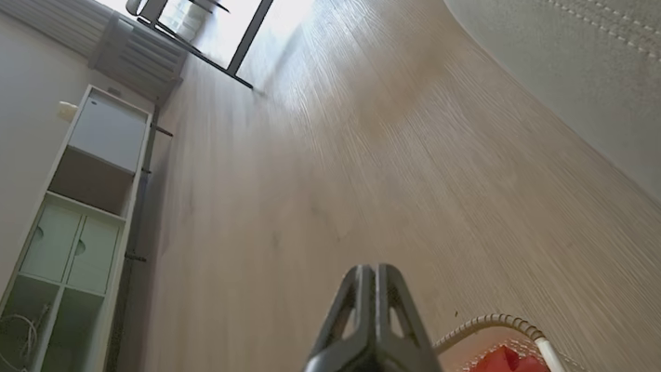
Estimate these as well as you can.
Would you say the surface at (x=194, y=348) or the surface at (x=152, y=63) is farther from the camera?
It's the surface at (x=152, y=63).

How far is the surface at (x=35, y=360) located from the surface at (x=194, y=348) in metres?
About 0.55 metres apart.

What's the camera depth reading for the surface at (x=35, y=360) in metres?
Roughly 1.48 metres.

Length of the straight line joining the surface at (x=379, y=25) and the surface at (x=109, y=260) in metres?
It's about 1.34 metres.

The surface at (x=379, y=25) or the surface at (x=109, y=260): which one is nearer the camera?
The surface at (x=379, y=25), by the look of it.

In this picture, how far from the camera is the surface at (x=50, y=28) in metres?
It's 3.24 metres away.

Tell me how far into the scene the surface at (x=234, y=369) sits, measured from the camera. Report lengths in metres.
Depth: 1.11 metres.

